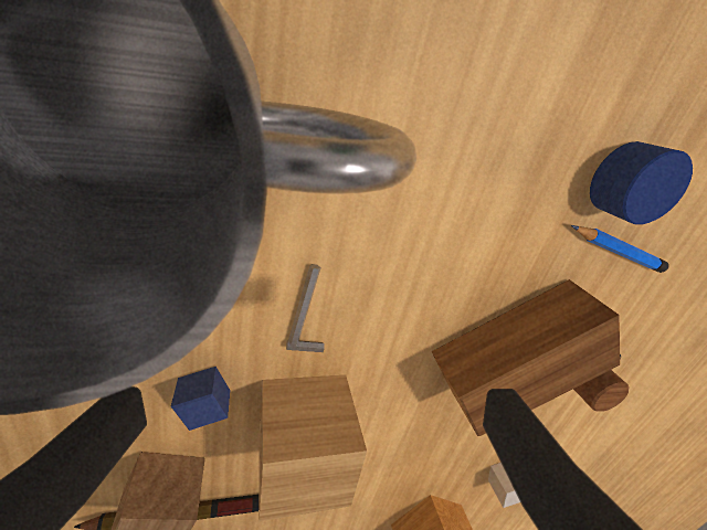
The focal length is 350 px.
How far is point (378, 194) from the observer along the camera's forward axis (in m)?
0.154

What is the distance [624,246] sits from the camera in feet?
0.640

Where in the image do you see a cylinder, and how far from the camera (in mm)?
(641, 181), 157 mm

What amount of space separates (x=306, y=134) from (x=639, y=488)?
55.8 centimetres

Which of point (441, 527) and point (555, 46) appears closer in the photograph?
point (555, 46)

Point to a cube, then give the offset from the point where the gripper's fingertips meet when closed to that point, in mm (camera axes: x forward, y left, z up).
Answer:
[308,446], offset (68, 10, -46)

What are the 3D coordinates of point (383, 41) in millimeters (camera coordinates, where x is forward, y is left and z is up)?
(125, -11, 80)

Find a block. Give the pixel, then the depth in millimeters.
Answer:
(201, 399), 164 millimeters

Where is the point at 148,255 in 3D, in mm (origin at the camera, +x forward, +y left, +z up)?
(98, 57, 3)

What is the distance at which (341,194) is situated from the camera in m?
0.150

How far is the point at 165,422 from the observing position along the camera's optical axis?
0.191 metres

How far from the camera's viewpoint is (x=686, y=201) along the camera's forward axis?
0.199 metres

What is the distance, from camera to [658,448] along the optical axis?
0.369 meters

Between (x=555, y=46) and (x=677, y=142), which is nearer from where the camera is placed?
(x=555, y=46)

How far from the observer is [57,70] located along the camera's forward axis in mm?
106

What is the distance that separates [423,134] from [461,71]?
2.6 cm

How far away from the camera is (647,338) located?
260 mm

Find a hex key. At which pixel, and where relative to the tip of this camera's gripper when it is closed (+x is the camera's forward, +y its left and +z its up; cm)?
[303,314], offset (7.6, 1.4, 1.5)

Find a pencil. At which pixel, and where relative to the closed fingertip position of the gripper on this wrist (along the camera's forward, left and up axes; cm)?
[622, 248], offset (10.1, -16.0, 4.7)

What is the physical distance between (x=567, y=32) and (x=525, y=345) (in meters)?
0.143

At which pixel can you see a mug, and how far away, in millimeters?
(143,187), 127 millimeters

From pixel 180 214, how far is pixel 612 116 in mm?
190

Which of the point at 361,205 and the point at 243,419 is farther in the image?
the point at 243,419
